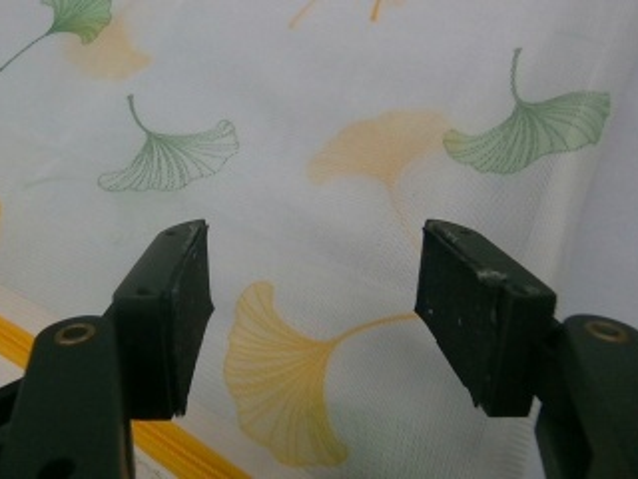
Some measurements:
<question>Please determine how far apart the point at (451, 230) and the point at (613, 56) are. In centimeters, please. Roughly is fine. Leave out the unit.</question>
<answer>12</answer>
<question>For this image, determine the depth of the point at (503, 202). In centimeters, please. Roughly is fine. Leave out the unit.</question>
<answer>15</answer>
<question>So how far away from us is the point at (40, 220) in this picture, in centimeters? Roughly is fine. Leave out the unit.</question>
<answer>16</answer>
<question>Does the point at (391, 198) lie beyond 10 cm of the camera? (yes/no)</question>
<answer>Yes</answer>
